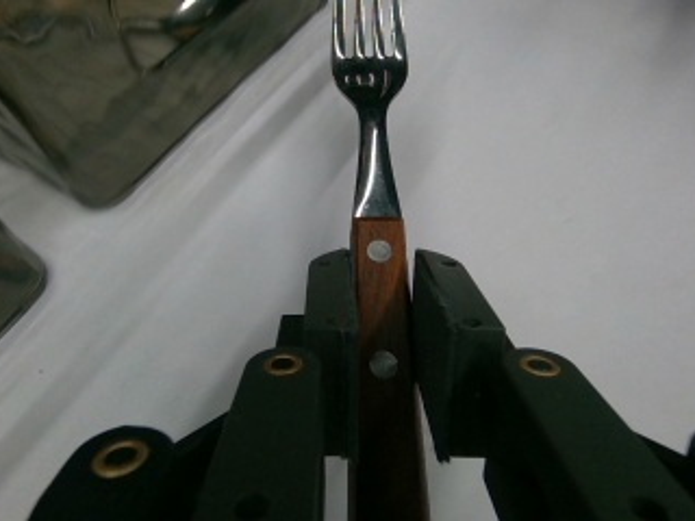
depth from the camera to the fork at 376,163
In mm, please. 110 mm
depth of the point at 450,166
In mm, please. 171 mm
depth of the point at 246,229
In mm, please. 156 mm
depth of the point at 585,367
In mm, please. 134 mm
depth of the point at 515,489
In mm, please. 64 mm
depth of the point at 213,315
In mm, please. 140 mm
